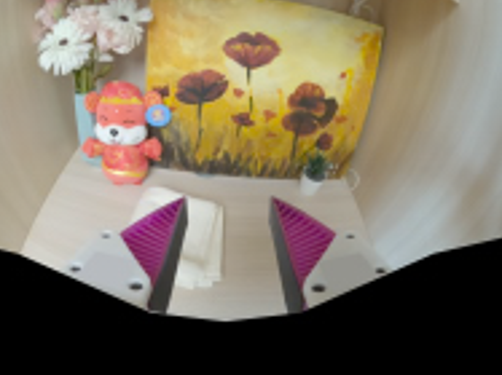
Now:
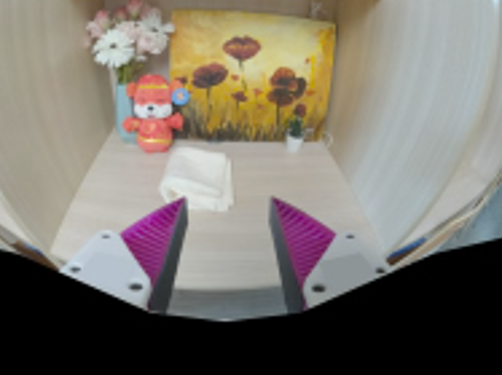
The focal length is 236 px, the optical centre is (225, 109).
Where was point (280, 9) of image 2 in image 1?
out of view
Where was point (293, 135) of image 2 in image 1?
[312, 176]
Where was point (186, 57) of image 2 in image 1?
[169, 59]
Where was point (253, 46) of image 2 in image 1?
[268, 49]
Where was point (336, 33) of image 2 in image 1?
[383, 41]
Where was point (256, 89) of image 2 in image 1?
[267, 111]
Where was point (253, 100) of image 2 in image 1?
[262, 125]
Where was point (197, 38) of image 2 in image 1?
[186, 32]
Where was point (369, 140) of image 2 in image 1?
[413, 201]
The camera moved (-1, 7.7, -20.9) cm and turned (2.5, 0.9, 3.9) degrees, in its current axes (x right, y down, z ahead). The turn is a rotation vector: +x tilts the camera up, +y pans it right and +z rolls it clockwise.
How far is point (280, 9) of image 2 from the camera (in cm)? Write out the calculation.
In image 1: out of view, so can't triangulate
Depth by eye ≈ 64.9 cm
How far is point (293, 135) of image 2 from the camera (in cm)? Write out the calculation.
In image 1: (312, 176)
Lens distortion: too large to triangulate
Depth by eye ≈ 69.2 cm
